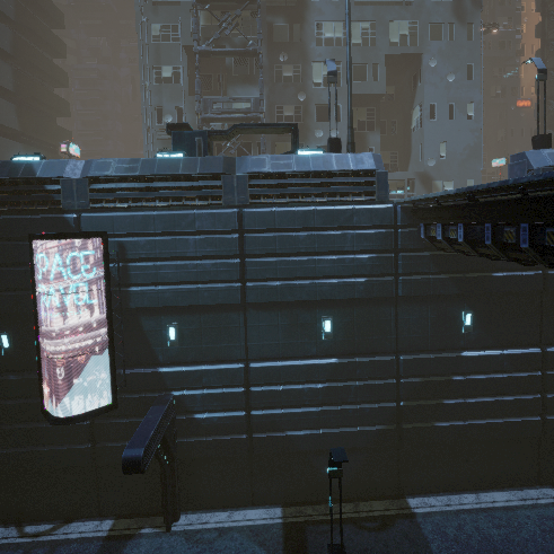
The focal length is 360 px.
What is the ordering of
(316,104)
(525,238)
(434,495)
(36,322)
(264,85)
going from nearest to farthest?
(525,238) → (36,322) → (434,495) → (264,85) → (316,104)

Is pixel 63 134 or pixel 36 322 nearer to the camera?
pixel 36 322

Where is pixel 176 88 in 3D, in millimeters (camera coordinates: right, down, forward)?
(-7490, -14146, 26003)

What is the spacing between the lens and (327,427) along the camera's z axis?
14.9 m

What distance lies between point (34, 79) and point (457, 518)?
4497 centimetres

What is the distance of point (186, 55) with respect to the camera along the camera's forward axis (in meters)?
25.7

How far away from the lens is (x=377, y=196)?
1388cm

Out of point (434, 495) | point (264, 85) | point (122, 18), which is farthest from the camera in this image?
point (122, 18)

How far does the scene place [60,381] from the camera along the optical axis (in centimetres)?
1431

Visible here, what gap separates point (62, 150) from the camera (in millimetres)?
25635

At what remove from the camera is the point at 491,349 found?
48.9 feet

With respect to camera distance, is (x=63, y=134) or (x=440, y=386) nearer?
(x=440, y=386)

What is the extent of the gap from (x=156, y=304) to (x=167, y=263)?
5.25ft

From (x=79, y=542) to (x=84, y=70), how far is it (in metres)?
59.4

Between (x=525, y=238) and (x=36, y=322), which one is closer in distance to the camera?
(x=525, y=238)

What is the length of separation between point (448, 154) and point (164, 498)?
92.6ft

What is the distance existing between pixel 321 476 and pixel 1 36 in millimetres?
37527

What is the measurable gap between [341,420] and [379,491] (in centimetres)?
358

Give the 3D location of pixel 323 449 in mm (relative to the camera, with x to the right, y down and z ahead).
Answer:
(1874, 6801, 15070)

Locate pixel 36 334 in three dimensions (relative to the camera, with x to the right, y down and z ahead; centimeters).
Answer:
(-867, 201, 1356)

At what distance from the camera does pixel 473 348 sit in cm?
1501

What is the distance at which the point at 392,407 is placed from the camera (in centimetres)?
1483

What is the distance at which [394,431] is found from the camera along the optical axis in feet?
49.2
